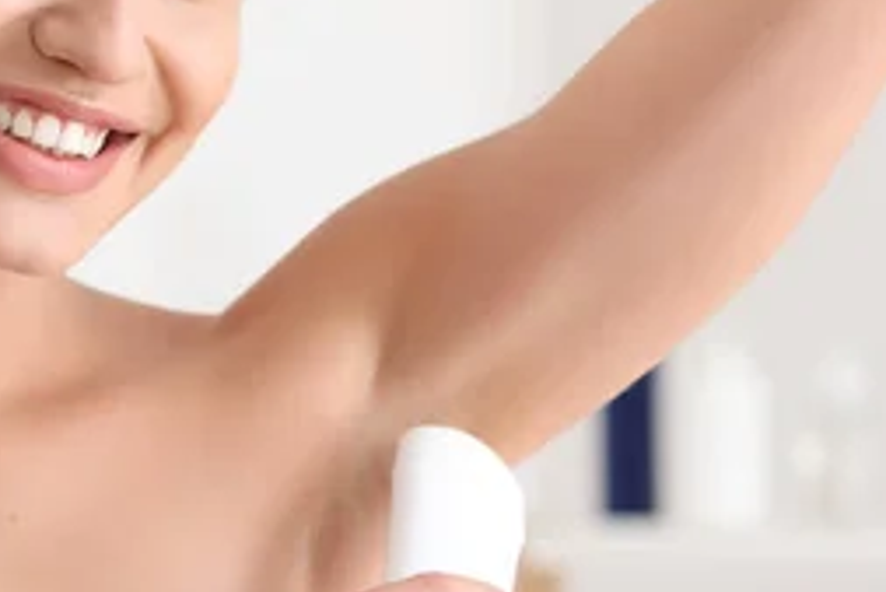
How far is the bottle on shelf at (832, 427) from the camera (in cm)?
254.5
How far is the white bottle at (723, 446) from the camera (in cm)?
249.2
